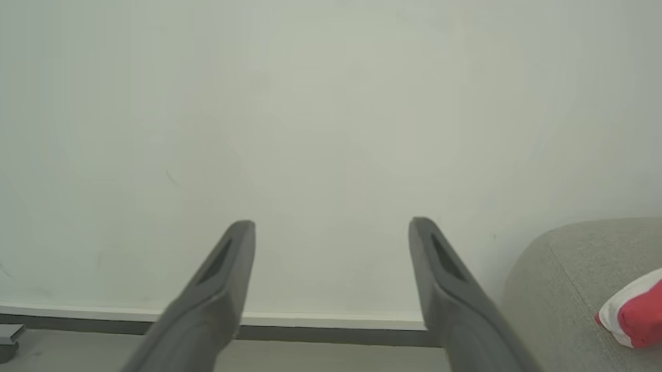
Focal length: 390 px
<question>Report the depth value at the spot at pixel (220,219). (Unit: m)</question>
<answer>Close to 0.703 m.</answer>
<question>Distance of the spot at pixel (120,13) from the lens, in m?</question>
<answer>0.590 m from the camera.</answer>
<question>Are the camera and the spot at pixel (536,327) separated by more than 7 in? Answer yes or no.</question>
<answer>yes</answer>
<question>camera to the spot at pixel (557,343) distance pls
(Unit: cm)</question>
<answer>I'd estimate 37.9 cm.</answer>
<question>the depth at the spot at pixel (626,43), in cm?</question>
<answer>Somewhere near 49.8 cm.</answer>
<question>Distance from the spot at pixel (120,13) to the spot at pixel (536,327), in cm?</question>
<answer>Around 70.7 cm.</answer>
